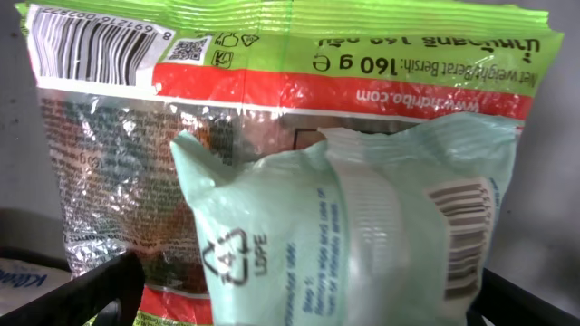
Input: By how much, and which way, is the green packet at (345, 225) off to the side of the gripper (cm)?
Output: 1.2 centimeters to the right or so.
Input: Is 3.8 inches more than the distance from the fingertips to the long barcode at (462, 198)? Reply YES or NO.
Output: YES
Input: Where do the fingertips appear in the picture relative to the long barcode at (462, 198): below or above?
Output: In the picture, the fingertips are below the long barcode at (462, 198).
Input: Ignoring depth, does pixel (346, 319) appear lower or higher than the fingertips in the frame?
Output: Pixel (346, 319) is lower in the frame.
